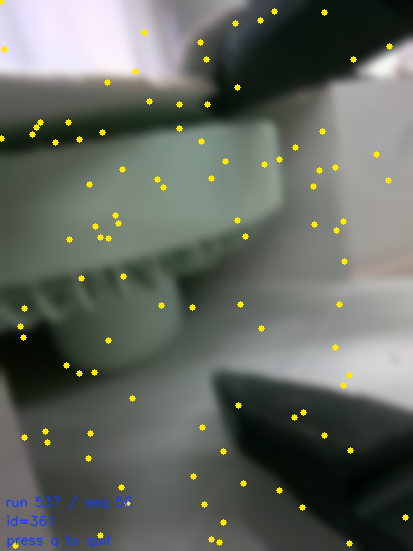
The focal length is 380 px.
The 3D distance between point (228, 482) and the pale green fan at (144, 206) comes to 6 cm.
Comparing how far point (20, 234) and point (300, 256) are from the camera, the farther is point (300, 256).
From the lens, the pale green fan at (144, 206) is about 7 cm away.
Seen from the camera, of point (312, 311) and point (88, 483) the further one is point (312, 311).
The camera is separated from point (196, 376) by 13 cm.
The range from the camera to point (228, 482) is 8 cm.
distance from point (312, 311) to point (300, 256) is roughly 4 cm
